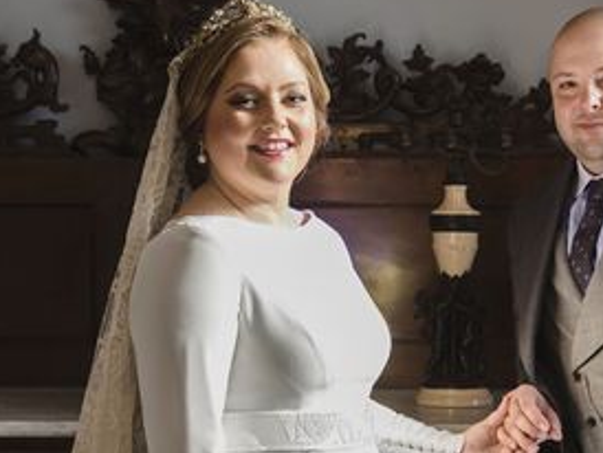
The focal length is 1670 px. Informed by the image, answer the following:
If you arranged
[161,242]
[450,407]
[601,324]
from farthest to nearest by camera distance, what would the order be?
[450,407] > [601,324] > [161,242]

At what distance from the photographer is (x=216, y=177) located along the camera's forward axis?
2335 millimetres

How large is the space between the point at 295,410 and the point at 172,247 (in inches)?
11.1

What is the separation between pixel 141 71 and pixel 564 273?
144cm

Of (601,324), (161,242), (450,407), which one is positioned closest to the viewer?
(161,242)

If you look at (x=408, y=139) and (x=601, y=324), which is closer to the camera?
(x=601, y=324)

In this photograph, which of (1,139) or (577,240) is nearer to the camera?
(577,240)

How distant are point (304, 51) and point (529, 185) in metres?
1.48

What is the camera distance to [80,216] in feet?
12.6

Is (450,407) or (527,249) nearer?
(527,249)

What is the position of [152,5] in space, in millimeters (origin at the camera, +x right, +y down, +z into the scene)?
(-337, -502, 3797)

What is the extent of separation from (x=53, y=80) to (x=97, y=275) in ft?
1.51

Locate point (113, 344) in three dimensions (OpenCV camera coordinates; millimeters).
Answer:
(-259, 162, 2296)

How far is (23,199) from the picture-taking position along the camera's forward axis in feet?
12.5

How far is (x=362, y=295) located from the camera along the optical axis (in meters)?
2.40

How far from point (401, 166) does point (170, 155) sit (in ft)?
4.78

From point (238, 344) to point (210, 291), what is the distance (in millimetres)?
114

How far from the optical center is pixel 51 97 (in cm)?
383

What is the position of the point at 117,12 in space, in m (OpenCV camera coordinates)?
(-0.42, -0.50, 3.87)

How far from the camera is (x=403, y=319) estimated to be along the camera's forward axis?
3.80 m

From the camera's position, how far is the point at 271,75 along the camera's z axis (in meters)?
2.30

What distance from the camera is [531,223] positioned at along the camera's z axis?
2.76 meters

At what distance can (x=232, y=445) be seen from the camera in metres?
2.22
